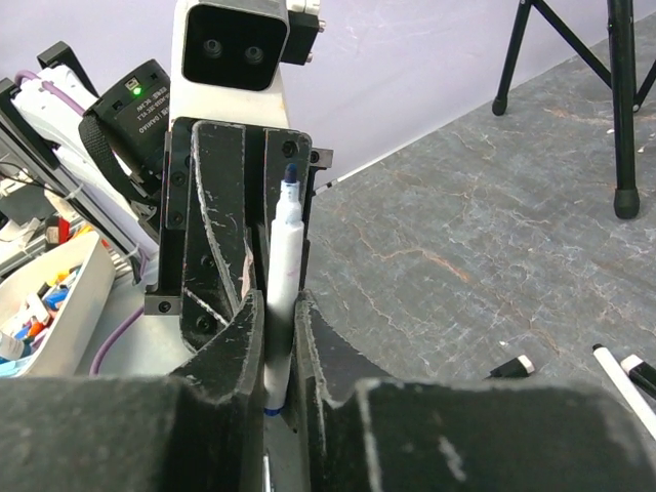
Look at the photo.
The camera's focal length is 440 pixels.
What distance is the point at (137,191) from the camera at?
303 mm.
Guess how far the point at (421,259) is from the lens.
490 mm.
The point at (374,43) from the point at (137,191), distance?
467 mm.
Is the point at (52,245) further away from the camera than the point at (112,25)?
Yes.
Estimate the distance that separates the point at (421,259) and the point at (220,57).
350 mm.
